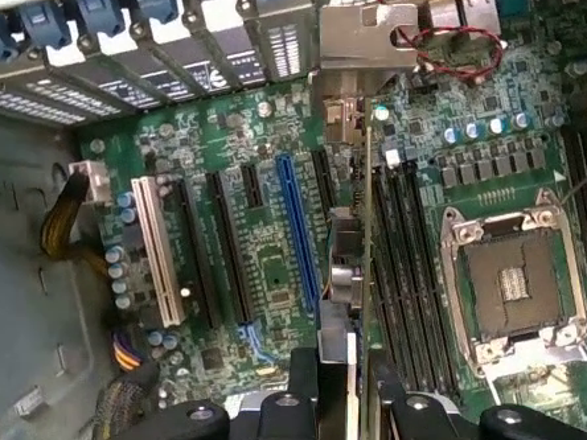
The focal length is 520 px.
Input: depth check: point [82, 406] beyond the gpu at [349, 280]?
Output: Yes.
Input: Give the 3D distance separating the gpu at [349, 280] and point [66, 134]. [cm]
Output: 22.4 cm.
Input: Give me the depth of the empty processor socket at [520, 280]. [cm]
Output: 29.8 cm.
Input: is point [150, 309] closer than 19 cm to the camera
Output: No.
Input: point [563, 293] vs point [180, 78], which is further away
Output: Point [563, 293].
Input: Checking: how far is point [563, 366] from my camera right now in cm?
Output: 30.0 cm.
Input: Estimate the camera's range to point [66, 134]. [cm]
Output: 30.7 cm.
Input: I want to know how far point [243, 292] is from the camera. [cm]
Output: 29.8 cm.
